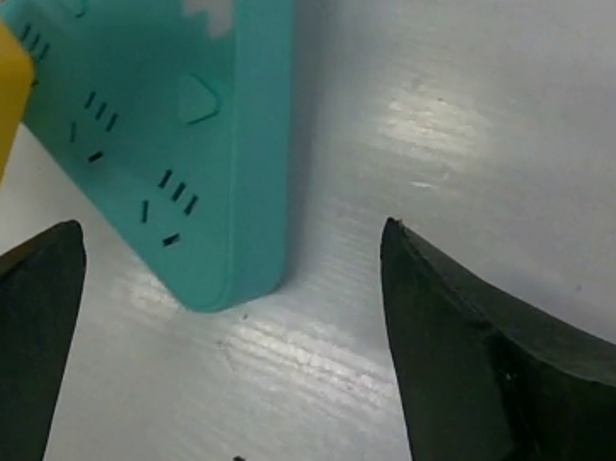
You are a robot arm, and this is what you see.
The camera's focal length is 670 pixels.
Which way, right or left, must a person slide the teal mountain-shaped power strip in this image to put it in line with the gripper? right
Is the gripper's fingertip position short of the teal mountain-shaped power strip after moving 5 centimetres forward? yes
